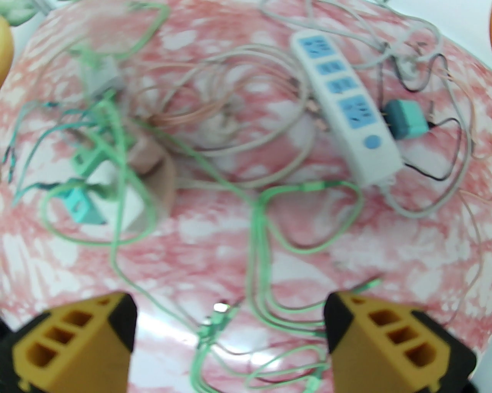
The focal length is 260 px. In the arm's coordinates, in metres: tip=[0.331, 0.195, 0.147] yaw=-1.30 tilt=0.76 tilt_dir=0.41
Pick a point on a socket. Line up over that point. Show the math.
Socket: at (164, 184)
Where the gripper would land: (254, 281)
Offset right in the picture ≈ -0.084 m
Offset up in the picture ≈ 0.092 m
Picture right, in the arm's axes = (cos(yaw), sin(yaw)) = (cos(-1.30), sin(-1.30)) = (0.267, -0.964)
Picture up, in the arm's axes = (-sin(yaw), cos(yaw)) = (0.964, 0.267)
Move = offset right × picture right + offset up × picture up = -0.084 × (0.267, -0.964) + 0.092 × (0.964, 0.267) = (0.066, 0.106) m
Target = tip + move = (0.331, 0.195) + (0.066, 0.106) = (0.397, 0.301) m
Length of the move = √(0.066² + 0.106²) = 0.125 m
Lined up before moving (within 0.02 m)? 0.125 ≥ 0.02, so no
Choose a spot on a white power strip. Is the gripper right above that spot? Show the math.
White power strip: at (346, 103)
Where the gripper would land: (254, 281)
Offset right in the picture ≈ 0.099 m
Offset up in the picture ≈ 0.161 m
Picture right, in the arm's axes = (cos(yaw), sin(yaw)) = (cos(-1.30), sin(-1.30)) = (0.267, -0.964)
Picture up, in the arm's axes = (-sin(yaw), cos(yaw)) = (0.964, 0.267)
Move = offset right × picture right + offset up × picture up = 0.099 × (0.267, -0.964) + 0.161 × (0.964, 0.267) = (0.182, -0.052) m
Target = tip + move = (0.331, 0.195) + (0.182, -0.052) = (0.513, 0.143) m
Length of the move = √(0.182² + (-0.052)²) = 0.189 m
Lined up (within 0.02 m)? 0.189 ≥ 0.02, so no
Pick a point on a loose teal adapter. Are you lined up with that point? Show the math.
Loose teal adapter: at (407, 118)
Where the gripper would land: (254, 281)
Offset right in the picture ≈ 0.172 m
Offset up in the picture ≈ 0.148 m
Picture right, in the arm's axes = (cos(yaw), sin(yaw)) = (cos(-1.30), sin(-1.30)) = (0.267, -0.964)
Picture up, in the arm's axes = (-sin(yaw), cos(yaw)) = (0.964, 0.267)
Move = offset right × picture right + offset up × picture up = 0.172 × (0.267, -0.964) + 0.148 × (0.964, 0.267) = (0.189, -0.126) m
Target = tip + move = (0.331, 0.195) + (0.189, -0.126) = (0.520, 0.069) m
Length of the move = √(0.189² + (-0.126)²) = 0.227 m
Lined up (within 0.02 m)? 0.227 ≥ 0.02, so no
